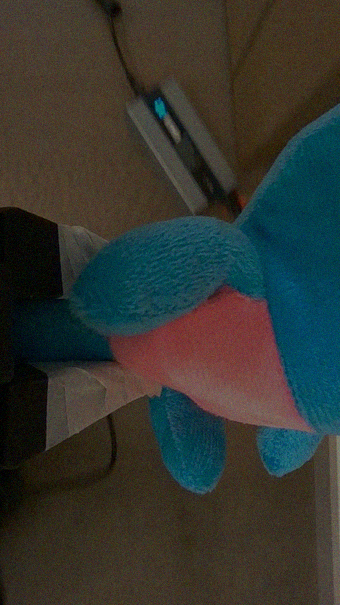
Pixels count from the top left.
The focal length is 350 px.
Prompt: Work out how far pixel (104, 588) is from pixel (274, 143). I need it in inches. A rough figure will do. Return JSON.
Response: {"answer_in": 34}

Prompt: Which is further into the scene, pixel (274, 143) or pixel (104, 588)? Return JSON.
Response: {"answer": "pixel (104, 588)"}

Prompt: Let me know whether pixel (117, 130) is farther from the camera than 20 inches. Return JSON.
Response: {"answer": true}

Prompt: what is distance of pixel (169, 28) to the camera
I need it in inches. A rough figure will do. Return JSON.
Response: {"answer_in": 23}

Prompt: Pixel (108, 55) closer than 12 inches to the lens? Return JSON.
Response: {"answer": false}

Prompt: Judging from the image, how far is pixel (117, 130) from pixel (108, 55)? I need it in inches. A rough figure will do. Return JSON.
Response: {"answer_in": 5}

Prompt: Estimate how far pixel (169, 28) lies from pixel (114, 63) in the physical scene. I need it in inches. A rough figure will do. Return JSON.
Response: {"answer_in": 5}

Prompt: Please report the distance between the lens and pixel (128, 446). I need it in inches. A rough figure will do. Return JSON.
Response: {"answer_in": 26}

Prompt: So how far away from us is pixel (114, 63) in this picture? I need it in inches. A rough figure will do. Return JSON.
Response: {"answer_in": 23}

